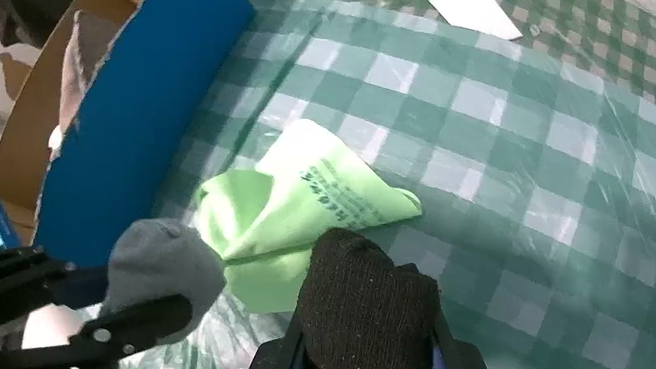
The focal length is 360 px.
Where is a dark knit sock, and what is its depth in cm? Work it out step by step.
Position in the image: (368, 312)
Edge pixels: (301, 323), (430, 336)
Size in the image = √((430 − 301)² + (336 − 323)²) = 130 px
Actual size ≈ 3.7 cm
Depth = focal length × actual size ÷ size in the image = 360 × 3.7 ÷ 130 = 10.2 cm
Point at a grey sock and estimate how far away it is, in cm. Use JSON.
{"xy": [161, 257], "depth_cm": 12.8}
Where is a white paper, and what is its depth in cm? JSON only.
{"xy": [465, 5], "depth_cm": 61.6}
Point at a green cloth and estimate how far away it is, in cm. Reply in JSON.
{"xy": [261, 217], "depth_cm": 23.7}
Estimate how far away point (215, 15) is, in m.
0.26
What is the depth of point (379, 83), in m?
0.25
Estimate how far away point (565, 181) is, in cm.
20.8
